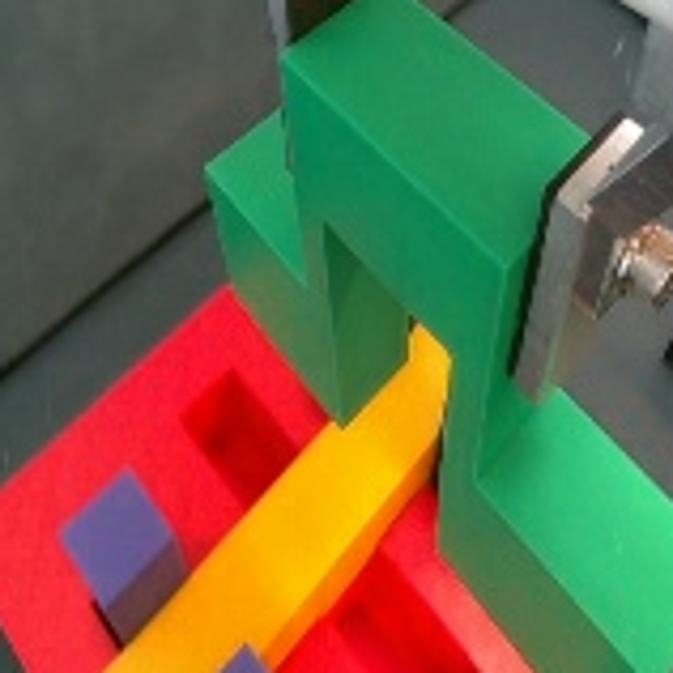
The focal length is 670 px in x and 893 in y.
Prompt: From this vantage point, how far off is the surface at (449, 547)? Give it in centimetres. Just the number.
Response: 19.1

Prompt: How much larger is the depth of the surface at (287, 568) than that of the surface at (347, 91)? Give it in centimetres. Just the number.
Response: 12.5

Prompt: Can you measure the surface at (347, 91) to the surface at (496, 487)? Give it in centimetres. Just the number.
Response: 7.7

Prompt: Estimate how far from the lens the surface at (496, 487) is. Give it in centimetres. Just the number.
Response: 15.9

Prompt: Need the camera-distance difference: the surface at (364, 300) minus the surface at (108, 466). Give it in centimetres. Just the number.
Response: -12.2

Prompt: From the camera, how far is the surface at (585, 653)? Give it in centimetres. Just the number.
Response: 15.0

